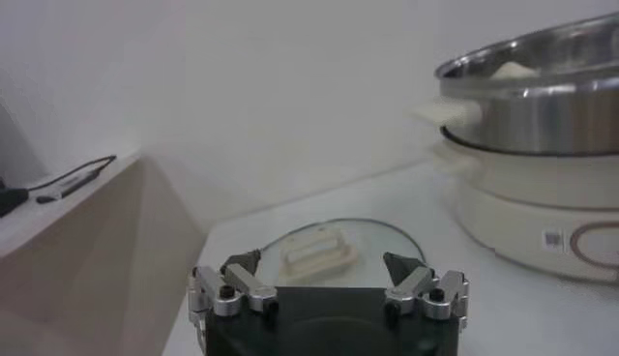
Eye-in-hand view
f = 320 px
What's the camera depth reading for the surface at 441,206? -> Approximately 51.2 centimetres
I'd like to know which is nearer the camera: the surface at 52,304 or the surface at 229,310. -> The surface at 229,310
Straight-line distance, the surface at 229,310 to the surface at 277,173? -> Approximately 52.9 centimetres
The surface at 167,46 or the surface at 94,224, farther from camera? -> The surface at 94,224
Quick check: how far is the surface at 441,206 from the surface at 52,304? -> Approximately 88.3 centimetres
